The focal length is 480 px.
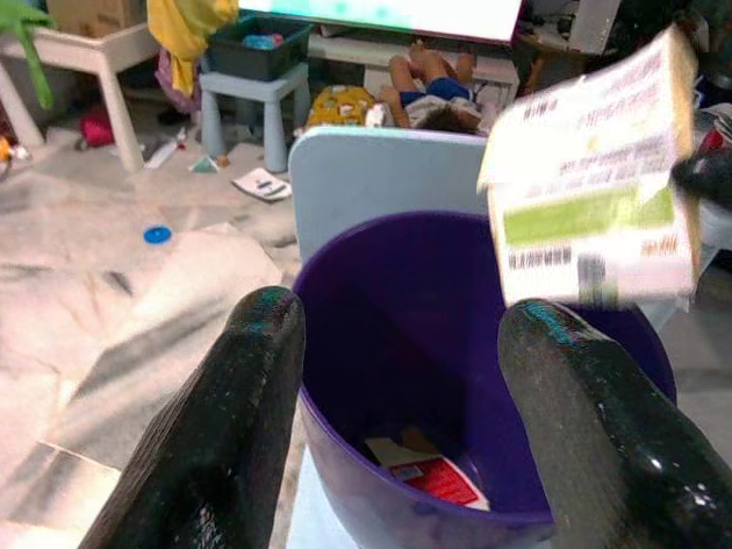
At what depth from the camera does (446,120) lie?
1.07 meters

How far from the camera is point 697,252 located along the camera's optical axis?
0.23 meters

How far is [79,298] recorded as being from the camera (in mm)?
1093

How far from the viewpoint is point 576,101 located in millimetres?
294

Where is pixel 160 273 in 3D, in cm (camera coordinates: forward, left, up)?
(117.5, 51.1, 0.1)

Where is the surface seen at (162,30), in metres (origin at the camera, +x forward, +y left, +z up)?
(1.317, 0.570, 0.681)

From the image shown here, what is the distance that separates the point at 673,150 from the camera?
0.23m

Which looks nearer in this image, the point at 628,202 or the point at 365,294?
the point at 628,202

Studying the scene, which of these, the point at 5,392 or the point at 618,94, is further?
the point at 5,392

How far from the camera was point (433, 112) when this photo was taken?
1.08 metres

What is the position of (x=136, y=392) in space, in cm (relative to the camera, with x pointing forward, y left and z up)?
(93.0, 45.3, -23.3)

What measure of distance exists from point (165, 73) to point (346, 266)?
131.6 centimetres

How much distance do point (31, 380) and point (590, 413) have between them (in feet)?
3.70

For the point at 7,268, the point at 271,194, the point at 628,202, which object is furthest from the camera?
the point at 271,194

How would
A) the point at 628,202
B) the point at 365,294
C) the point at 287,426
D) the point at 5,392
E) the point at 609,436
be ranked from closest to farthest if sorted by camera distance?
1. the point at 609,436
2. the point at 287,426
3. the point at 628,202
4. the point at 365,294
5. the point at 5,392

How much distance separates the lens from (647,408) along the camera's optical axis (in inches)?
2.44

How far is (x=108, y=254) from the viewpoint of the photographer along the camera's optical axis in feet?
3.98

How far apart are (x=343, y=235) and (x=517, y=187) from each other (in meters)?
0.16

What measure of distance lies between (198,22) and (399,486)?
1509 mm

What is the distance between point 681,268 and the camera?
22.9 centimetres

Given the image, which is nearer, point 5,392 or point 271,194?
point 5,392

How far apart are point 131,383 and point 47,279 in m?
0.41

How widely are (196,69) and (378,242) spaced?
129.5 cm
